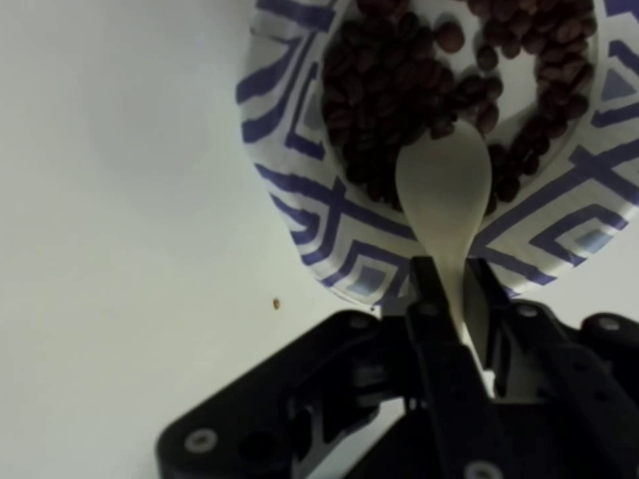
camera-to-point at (25,165) distance:
16.2 cm
farther item, the point at (480,245) vs the point at (199,52):
the point at (480,245)
additional distance the point at (417,52) beyond the point at (296,53):
2.3 cm
camera-to-point at (418,128) distance:
17.6 cm
lens-to-point at (205,83) distance:
15.9 cm
